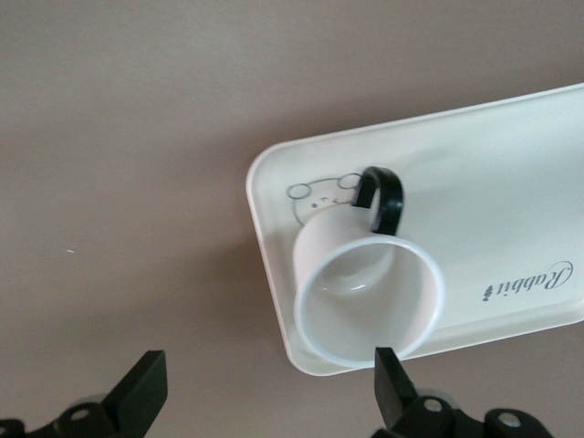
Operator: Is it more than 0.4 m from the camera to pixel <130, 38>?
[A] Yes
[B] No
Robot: [B]
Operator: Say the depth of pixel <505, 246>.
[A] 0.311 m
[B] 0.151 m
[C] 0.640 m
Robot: [A]
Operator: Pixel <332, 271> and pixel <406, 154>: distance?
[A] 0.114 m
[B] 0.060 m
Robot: [A]
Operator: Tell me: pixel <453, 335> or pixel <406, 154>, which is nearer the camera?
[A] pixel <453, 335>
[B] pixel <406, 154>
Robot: [B]
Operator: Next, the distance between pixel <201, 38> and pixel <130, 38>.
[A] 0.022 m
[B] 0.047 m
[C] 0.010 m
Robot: [B]
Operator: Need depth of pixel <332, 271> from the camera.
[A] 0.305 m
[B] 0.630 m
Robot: [A]
